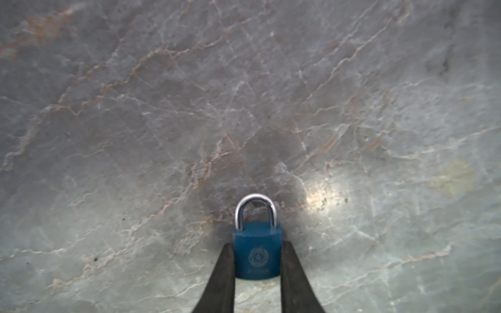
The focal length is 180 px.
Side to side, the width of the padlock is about 2.4 centimeters.
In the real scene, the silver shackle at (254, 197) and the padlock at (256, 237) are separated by 1.8 centimeters, point to point.
